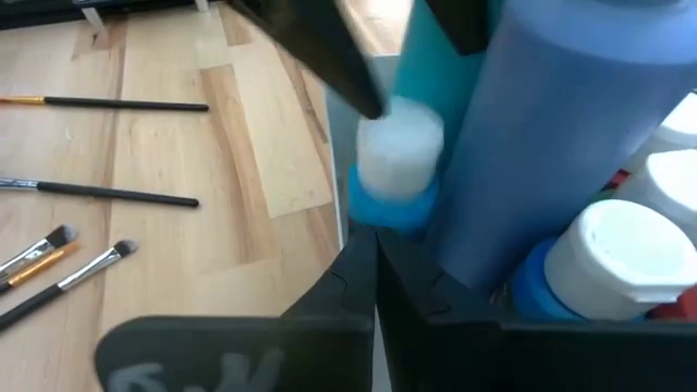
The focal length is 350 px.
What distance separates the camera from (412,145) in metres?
0.10

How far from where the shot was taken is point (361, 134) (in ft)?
0.36

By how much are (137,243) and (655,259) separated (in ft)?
0.75

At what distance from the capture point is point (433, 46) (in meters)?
0.12

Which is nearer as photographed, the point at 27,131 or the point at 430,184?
the point at 430,184

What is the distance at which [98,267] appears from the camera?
0.629ft

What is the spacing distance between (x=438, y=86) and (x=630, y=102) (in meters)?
0.06

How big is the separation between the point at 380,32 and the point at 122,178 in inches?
10.37

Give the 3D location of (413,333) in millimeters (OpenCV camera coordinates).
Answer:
(12, 25, 65)

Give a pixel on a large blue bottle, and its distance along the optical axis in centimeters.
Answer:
(545, 142), 9.0 centimeters

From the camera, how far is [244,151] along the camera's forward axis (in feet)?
0.81

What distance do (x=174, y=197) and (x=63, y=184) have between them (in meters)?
0.07

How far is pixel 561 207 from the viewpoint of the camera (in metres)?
0.10

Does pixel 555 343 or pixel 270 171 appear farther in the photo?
pixel 270 171

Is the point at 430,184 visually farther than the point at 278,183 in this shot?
No

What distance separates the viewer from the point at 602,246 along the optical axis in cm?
8.5

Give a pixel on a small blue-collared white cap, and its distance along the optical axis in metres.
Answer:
(398, 158), 0.105 metres

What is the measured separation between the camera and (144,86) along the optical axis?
0.29 m

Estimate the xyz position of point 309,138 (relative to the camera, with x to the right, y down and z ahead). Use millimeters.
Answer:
(-26, -43, 257)
